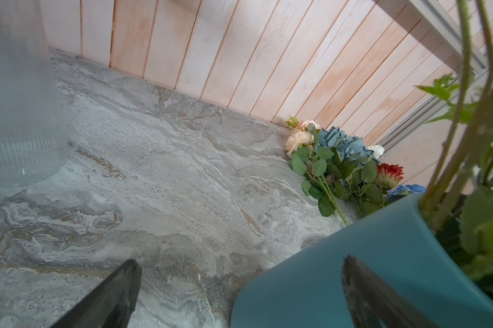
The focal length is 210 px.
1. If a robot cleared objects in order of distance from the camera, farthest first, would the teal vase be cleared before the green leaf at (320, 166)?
no
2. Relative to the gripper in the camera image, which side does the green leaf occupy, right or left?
right
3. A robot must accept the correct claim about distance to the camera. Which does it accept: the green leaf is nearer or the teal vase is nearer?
the teal vase is nearer
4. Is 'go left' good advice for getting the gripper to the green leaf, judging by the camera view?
no
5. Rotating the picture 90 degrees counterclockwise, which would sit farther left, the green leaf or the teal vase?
the green leaf
